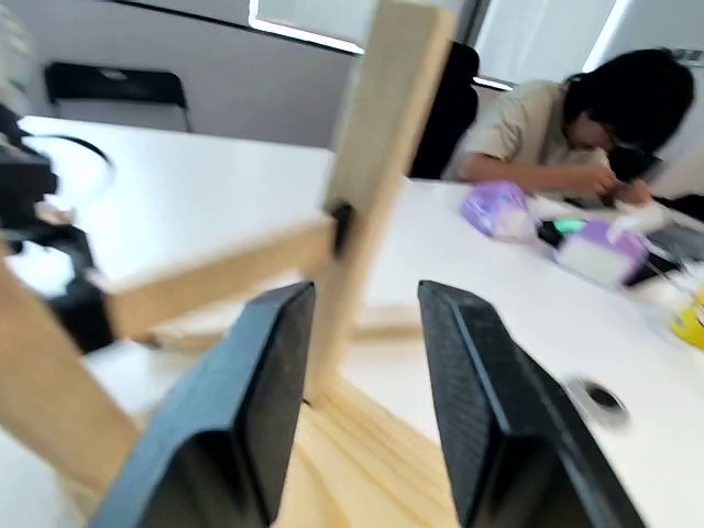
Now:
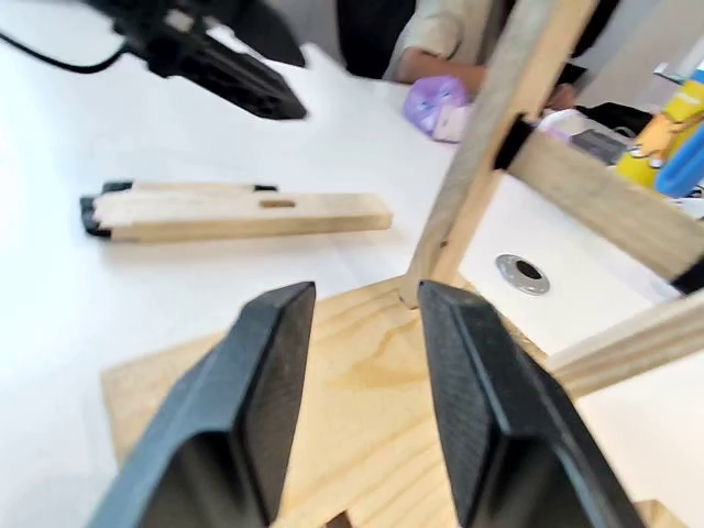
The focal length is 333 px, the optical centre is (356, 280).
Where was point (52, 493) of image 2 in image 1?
out of view
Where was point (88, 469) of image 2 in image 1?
out of view
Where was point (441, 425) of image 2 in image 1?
on the gripper
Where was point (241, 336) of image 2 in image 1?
on the gripper
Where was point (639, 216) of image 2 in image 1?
out of view
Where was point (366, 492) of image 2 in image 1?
out of view
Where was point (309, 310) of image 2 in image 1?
on the gripper
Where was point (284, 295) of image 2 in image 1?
on the gripper
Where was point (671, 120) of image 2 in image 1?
out of view
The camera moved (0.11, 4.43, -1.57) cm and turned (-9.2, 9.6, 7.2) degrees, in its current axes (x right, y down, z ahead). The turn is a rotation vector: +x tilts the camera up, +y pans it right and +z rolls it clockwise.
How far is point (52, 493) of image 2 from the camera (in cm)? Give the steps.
Same point in image 1: out of view, so can't triangulate
Estimated depth ~ 13.9 cm
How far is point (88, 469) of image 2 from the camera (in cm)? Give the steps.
Same point in image 1: out of view, so can't triangulate
Estimated depth ~ 14.8 cm
